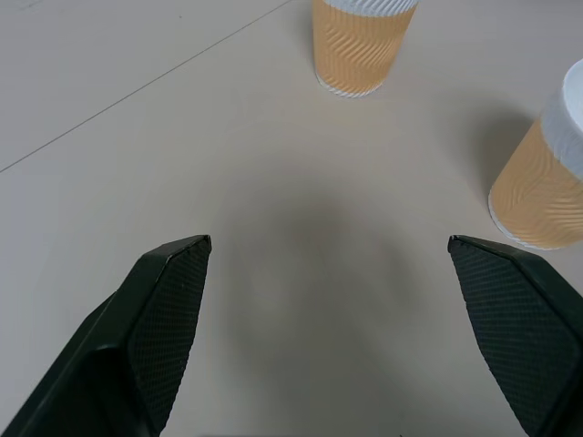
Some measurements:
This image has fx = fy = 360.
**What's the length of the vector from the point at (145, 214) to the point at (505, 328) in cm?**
Just about 19.9 centimeters.

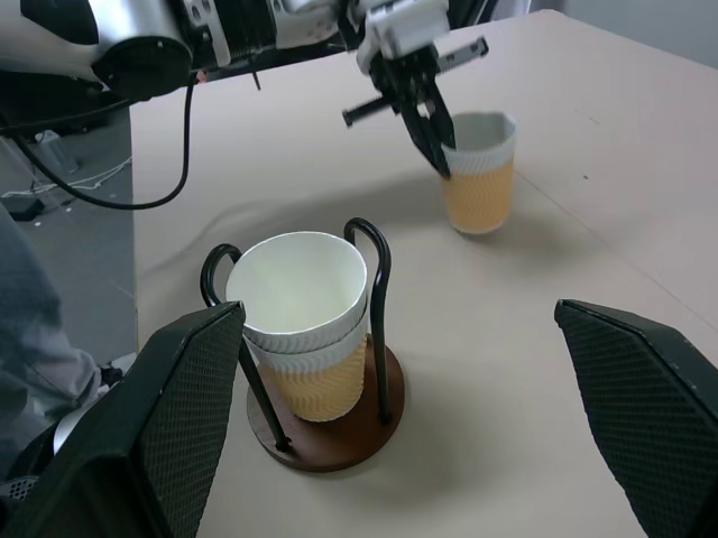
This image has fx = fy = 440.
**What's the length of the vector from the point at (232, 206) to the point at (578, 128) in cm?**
Just about 42.4 centimeters.

